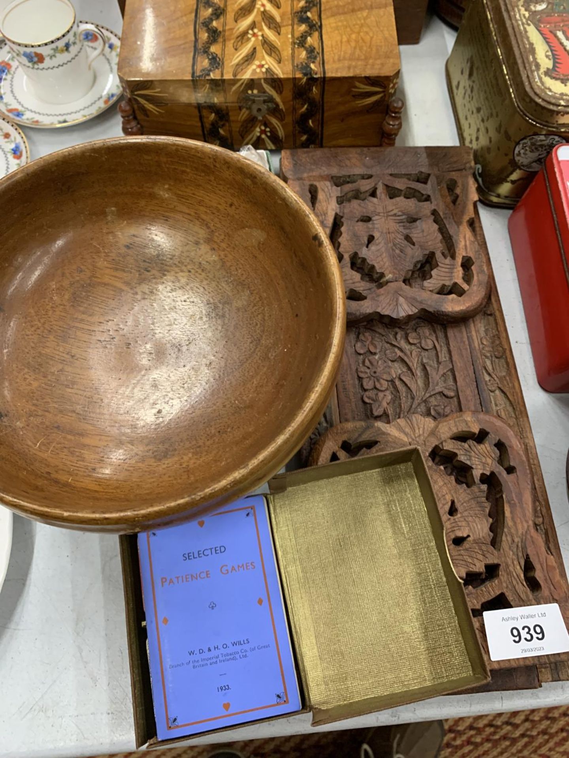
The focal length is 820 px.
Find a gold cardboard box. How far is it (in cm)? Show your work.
Location: (353, 590)
Edges: (132, 654), (451, 566)
Apparent span = √((451 − 132)² + (654 − 566)²) = 331 px
Physical span ≈ 17.9 cm
Distance = focal length × physical span / apparent span = 820 × 17.9 / 331 = 44.3 cm
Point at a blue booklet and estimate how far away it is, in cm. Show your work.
Location: (215, 623)
Edges: (211, 514), (220, 728)
Apparent span = √((220 − 211)² + (728 − 514)²) = 214 px
Physical span ≈ 11.5 cm
Distance = focal length × physical span / apparent span = 820 × 11.5 / 214 = 44.1 cm
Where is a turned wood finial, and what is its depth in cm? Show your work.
Location: (391, 123)
Edges: (386, 146), (398, 97)
Apparent span = √((398 − 386)² + (146 − 97)²) = 50 px
Physical span ≈ 3.4 cm
Distance = focal length × physical span / apparent span = 820 × 3.4 / 50 = 55.8 cm
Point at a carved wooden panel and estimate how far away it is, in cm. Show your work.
Location: (397, 230)
Edges: (321, 151), (475, 312)
Apparent span = √((475 − 321)² + (312 − 151)²) = 223 px
Physical span ≈ 14.4 cm
Distance = focal length × physical span / apparent span = 820 × 14.4 / 223 = 53.0 cm
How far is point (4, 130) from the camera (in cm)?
57.4
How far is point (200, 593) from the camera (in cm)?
44.5
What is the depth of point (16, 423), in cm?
42.2
